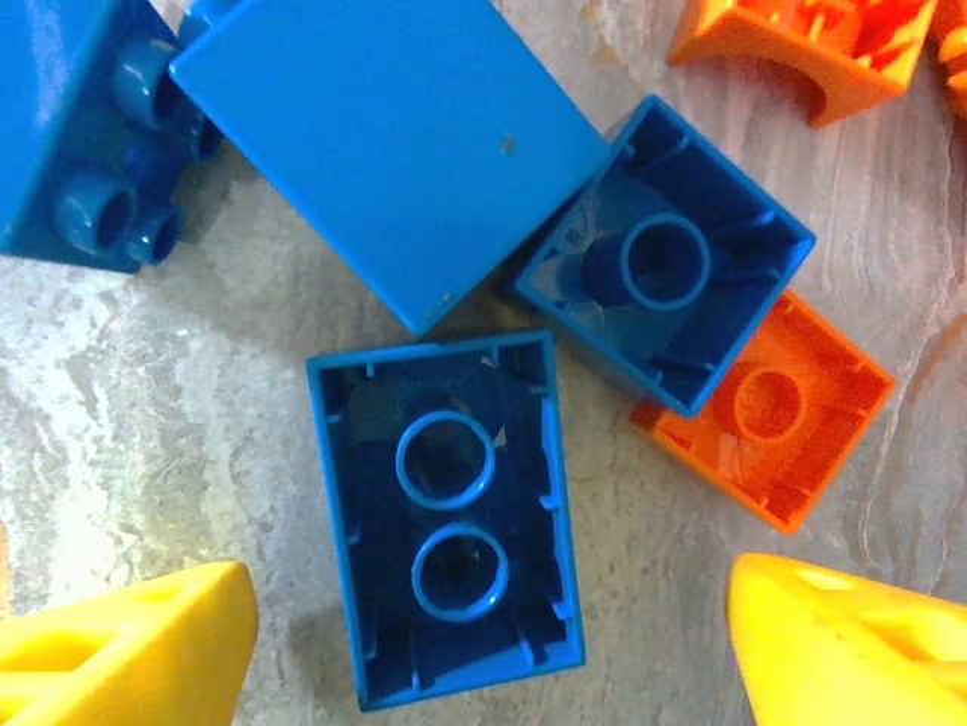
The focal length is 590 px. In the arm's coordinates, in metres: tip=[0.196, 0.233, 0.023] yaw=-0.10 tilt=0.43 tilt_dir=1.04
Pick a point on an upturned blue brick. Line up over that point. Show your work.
Upturned blue brick: pixel (449, 516)
Going straight down, the gripper lands at: (492, 587)
Gap right in the picture ~ -0.007 m
Gap up in the picture ~ 0.013 m
Picture right, in the arm's axes = (cos(yaw), sin(yaw)) = (cos(-0.10), sin(-0.10)) = (0.995, -0.100)
Picture up, in the arm's axes = (-sin(yaw), cos(yaw)) = (0.100, 0.995)
Move = gap right * picture right + gap up * picture up = -0.007 * (0.995, -0.100) + 0.013 * (0.100, 0.995) = (-0.006, 0.014) m
Target = tip + move = (0.196, 0.233) + (-0.006, 0.014) = (0.190, 0.247) m
Length of the move = sqrt((-0.006)**2 + 0.014**2) = 0.015 m
Lined up to begin with (within 0.02 m)? 0.015 < 0.02, so yes
